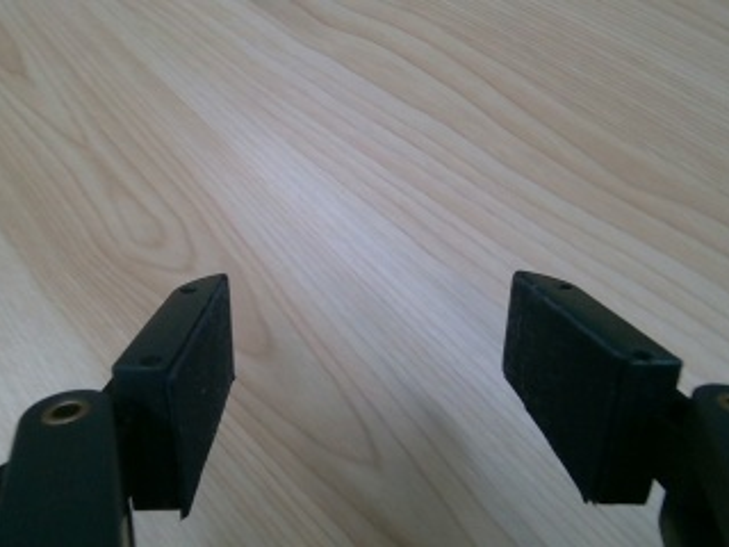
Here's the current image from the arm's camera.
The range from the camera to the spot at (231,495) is 0.121 metres.
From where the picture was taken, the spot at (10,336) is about 0.135 metres away.
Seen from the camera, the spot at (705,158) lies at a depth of 0.183 metres.
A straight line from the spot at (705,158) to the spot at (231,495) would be 0.191 metres long.
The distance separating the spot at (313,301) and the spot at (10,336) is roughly 0.089 metres.
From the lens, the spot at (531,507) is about 0.126 metres away.
